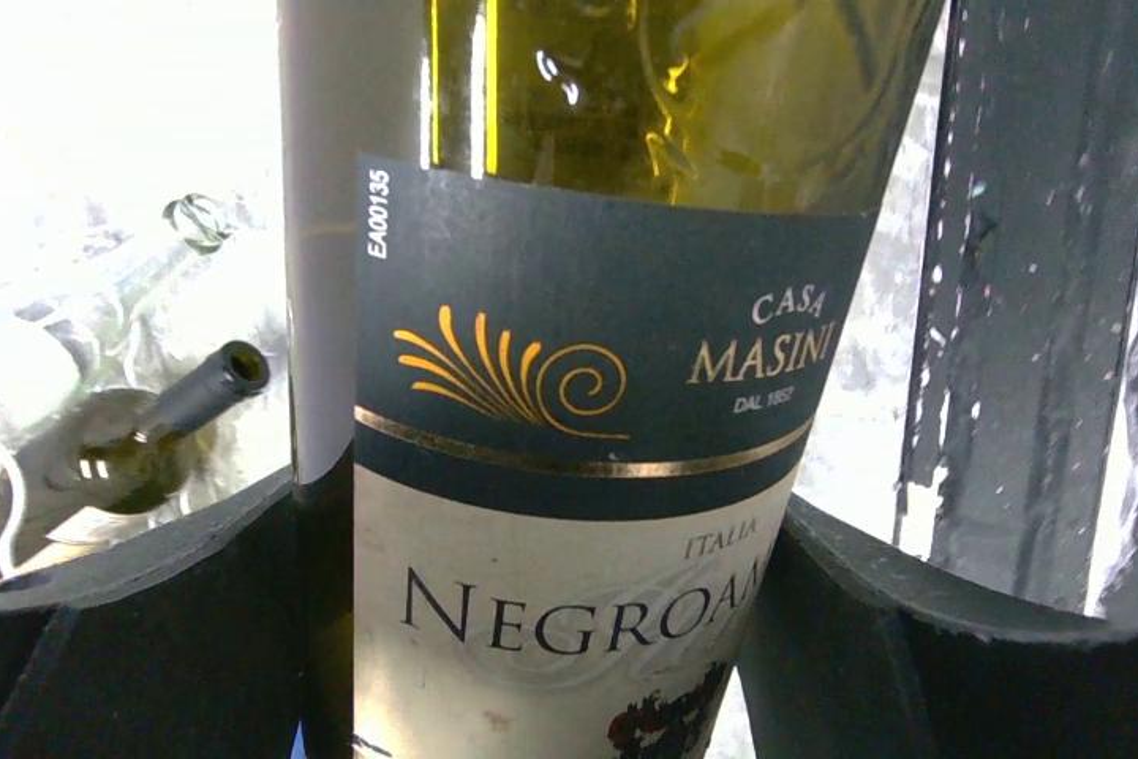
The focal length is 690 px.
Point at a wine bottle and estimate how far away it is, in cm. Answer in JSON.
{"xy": [604, 162], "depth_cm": 6.0}
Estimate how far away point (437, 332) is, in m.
0.066
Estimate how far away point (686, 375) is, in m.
0.067
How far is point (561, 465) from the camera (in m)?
0.069
